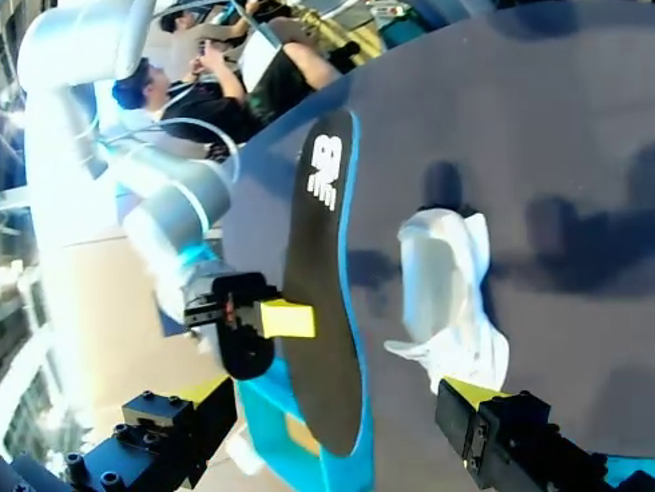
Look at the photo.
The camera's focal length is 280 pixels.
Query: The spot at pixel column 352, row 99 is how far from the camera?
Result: 48.2 cm
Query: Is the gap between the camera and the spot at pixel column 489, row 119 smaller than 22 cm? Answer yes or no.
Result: No
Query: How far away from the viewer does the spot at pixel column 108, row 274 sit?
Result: 167.4 cm
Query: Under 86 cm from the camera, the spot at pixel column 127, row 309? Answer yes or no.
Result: No
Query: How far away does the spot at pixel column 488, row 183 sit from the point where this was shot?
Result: 31.9 cm
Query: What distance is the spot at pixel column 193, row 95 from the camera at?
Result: 104.9 cm
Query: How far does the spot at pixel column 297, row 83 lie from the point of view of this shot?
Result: 108.0 cm
